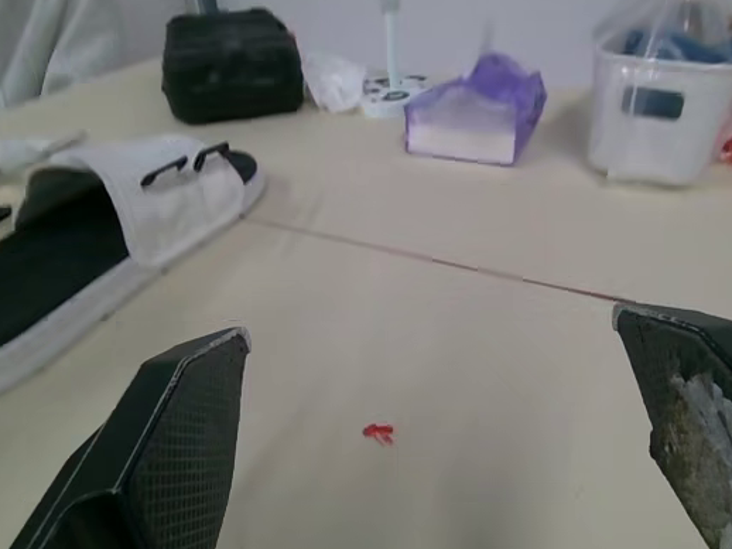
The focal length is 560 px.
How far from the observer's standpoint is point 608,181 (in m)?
0.419

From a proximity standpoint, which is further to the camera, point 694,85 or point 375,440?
point 694,85

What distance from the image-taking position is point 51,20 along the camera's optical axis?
80.2 cm

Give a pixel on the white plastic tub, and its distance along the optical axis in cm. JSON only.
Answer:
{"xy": [691, 145], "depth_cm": 38.0}

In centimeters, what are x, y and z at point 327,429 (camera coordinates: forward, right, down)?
(22.3, -1.6, 6.3)

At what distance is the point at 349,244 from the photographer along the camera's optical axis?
348mm

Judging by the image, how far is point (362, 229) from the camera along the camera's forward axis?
0.363m

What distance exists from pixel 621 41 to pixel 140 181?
1.160 ft

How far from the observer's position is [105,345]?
27.0cm

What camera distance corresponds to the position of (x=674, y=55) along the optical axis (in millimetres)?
381

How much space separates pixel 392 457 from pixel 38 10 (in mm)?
864

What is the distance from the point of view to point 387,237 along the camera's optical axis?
355 mm

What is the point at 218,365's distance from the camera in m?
0.087

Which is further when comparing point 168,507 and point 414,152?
point 414,152

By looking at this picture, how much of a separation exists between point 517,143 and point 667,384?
395 millimetres

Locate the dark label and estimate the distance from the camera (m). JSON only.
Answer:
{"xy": [656, 101], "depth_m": 0.372}

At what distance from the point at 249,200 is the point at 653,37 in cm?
30.8

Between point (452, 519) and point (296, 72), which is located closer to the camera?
point (452, 519)

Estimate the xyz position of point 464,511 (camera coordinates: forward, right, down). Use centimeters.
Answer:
(18.9, 3.4, 8.3)
